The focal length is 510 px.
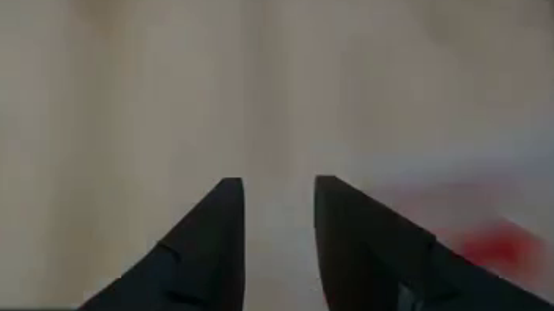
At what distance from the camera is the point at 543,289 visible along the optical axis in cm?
32.2

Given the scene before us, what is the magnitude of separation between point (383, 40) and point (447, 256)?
0.296 m

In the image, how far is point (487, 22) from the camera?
14.01 inches

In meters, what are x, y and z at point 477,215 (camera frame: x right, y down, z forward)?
(0.121, 0.036, 0.329)

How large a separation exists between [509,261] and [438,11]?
167mm

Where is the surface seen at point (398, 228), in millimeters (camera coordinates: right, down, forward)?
(19, 11, 82)

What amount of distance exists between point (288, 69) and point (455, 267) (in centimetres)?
28.2

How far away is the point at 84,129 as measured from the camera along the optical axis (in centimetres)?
32.7

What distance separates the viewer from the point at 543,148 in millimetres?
340

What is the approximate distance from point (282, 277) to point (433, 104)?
148 millimetres

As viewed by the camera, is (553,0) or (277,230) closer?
(277,230)

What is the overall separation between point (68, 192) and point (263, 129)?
132mm

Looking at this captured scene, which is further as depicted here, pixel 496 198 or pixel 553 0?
pixel 553 0

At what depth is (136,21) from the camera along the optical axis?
34.4cm

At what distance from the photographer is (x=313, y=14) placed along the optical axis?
1.153 feet

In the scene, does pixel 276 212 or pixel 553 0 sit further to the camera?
pixel 553 0

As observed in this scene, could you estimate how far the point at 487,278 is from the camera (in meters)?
0.068

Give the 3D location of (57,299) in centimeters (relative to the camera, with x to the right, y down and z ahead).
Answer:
(-13.4, 8.8, 30.5)

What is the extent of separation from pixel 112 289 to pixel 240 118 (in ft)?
0.899

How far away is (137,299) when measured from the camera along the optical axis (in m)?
0.059

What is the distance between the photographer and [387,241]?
0.254 ft
